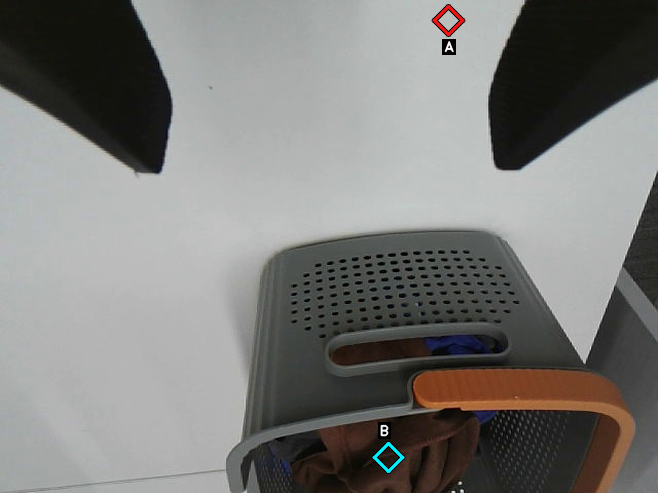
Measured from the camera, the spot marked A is 13.5 inches away.
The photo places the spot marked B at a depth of 16.4 inches.
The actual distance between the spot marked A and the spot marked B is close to 13.0 inches.
